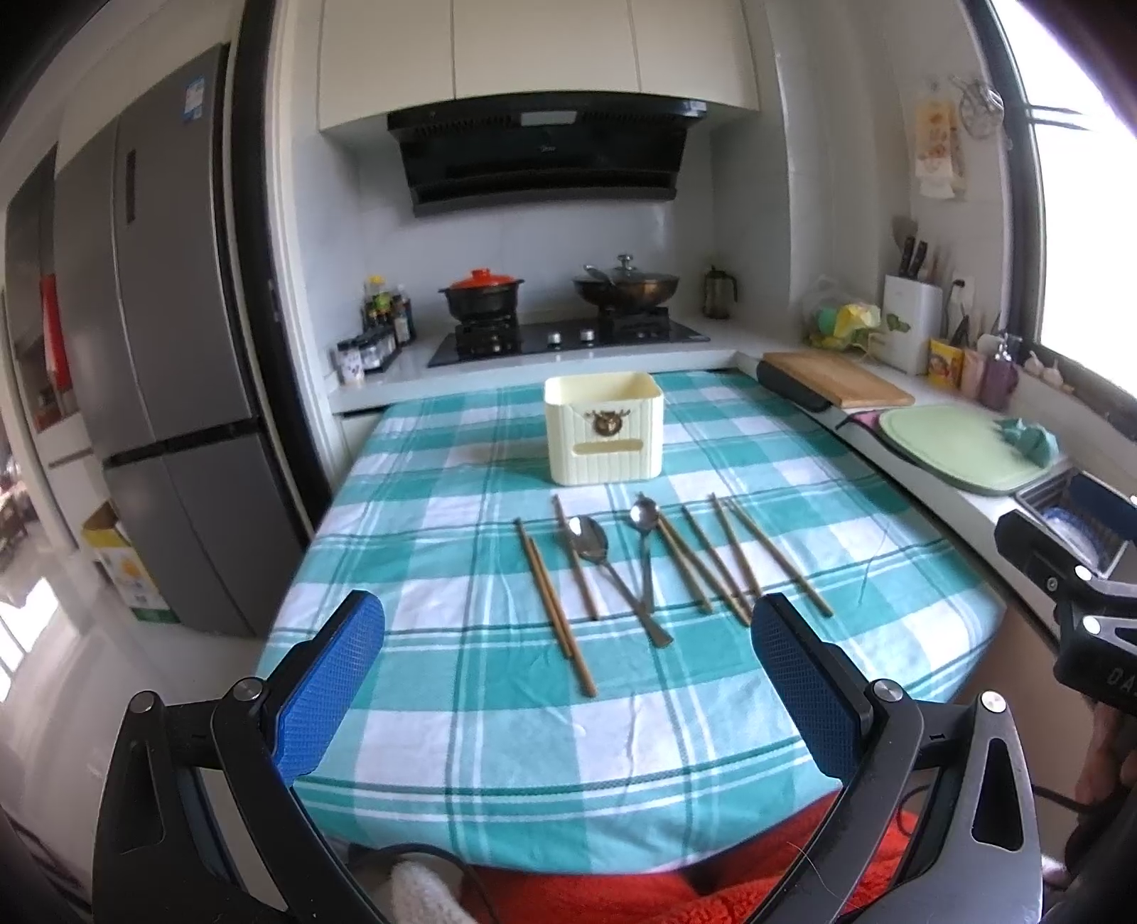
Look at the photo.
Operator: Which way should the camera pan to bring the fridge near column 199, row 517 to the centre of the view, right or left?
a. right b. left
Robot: b
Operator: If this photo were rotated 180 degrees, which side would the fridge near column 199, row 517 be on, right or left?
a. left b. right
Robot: b
